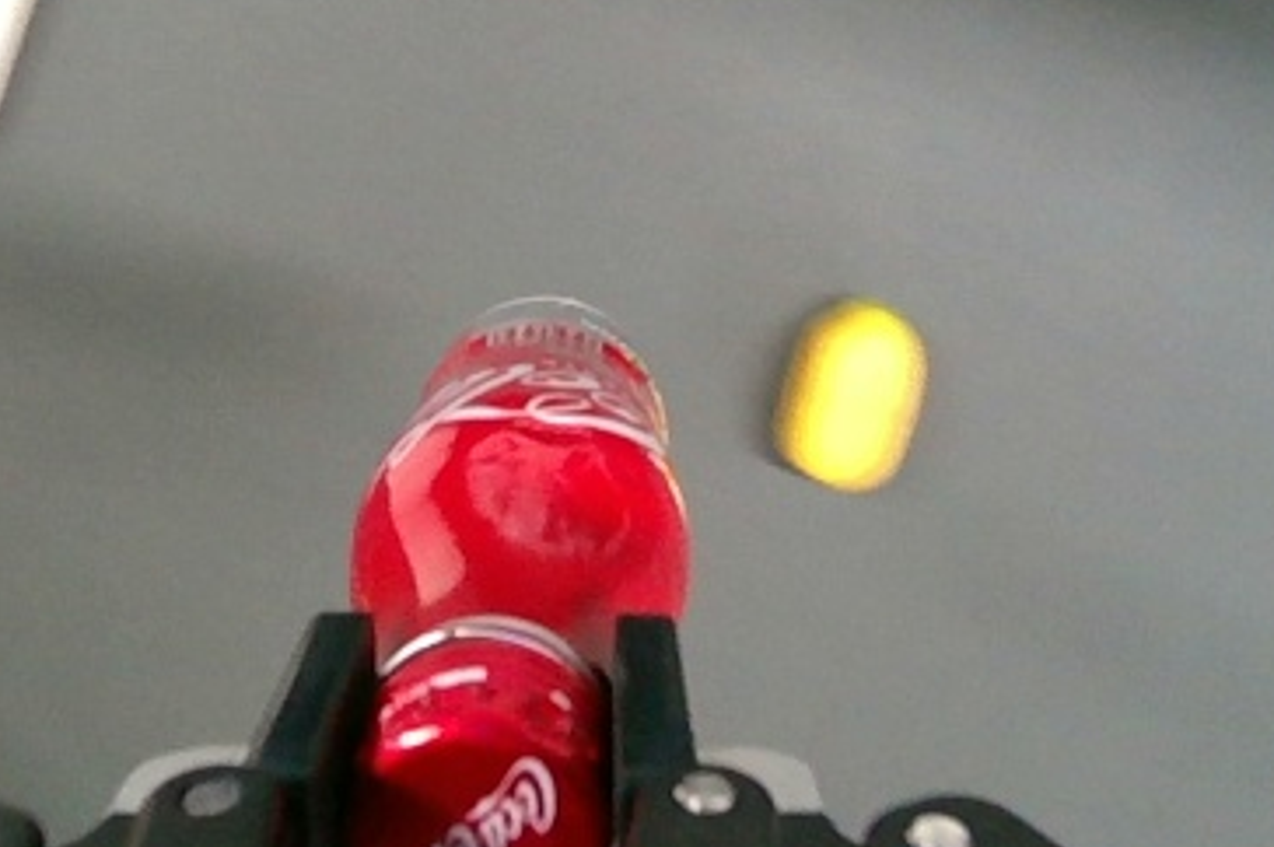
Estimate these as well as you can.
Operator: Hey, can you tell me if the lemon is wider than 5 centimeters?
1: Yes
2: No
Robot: 1
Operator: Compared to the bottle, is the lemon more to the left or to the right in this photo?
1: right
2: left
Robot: 1
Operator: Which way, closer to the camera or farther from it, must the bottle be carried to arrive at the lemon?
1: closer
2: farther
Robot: 2
